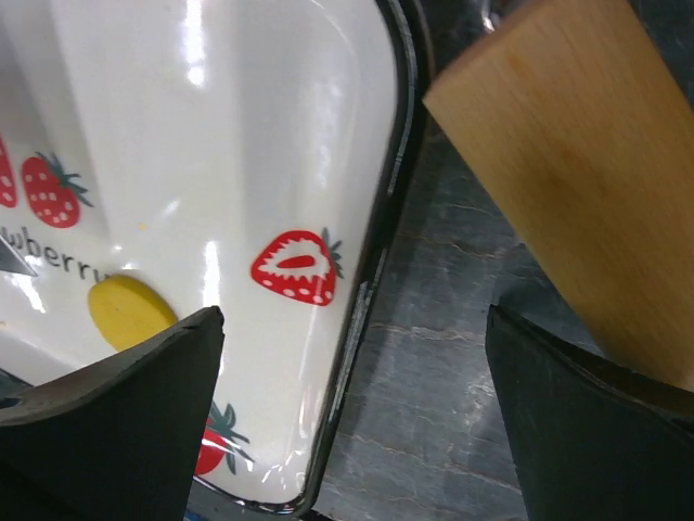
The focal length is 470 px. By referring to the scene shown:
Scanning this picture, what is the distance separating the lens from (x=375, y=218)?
14.9 cm

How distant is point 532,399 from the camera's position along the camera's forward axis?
107mm

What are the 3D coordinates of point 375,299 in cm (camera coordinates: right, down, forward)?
(1.0, 1.4, 16.5)

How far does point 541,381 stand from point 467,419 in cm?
8.3

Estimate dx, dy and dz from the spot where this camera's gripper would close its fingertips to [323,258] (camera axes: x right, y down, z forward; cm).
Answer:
(-1.0, -1.8, 1.3)

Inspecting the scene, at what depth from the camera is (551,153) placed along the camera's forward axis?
0.083 meters

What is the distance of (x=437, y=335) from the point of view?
164mm

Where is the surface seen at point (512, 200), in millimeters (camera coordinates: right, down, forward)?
(33, -12, 93)

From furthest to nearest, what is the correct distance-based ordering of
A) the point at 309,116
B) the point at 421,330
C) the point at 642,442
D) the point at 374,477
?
the point at 374,477
the point at 421,330
the point at 309,116
the point at 642,442

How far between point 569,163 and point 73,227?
0.676 ft

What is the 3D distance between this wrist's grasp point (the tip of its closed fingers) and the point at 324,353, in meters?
0.041

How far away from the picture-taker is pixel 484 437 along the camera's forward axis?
0.587 ft

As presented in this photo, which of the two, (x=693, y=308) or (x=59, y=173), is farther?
(x=59, y=173)

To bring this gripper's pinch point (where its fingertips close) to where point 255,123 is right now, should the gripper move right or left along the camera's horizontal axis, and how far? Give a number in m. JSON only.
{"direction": "left", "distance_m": 0.031}

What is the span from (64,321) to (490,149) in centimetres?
25.0

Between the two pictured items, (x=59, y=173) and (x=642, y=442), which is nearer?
(x=642, y=442)

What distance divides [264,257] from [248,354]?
0.053m

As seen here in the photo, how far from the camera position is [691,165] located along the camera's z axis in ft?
0.266

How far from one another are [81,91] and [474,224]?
0.145 m

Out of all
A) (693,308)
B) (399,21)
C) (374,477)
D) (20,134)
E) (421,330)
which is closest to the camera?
(693,308)

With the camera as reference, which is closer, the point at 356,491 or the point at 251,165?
the point at 251,165

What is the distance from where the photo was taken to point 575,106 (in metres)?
0.079

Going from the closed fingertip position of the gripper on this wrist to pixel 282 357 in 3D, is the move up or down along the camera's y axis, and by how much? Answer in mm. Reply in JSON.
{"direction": "down", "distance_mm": 23}

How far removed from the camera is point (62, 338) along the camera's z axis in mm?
265

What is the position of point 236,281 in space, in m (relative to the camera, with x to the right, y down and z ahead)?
(-0.043, 0.008, 0.185)

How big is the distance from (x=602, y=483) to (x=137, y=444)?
0.280 feet

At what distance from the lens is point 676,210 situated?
0.267 ft
